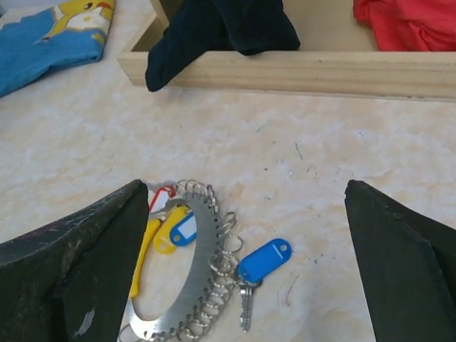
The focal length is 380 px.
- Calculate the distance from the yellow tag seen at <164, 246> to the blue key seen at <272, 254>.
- 4.2 inches
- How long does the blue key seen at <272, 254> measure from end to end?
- 1.9 inches
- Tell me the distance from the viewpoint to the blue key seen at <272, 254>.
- 12.4 inches
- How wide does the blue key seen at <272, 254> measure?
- 0.8 inches
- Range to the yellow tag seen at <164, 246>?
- 13.8 inches
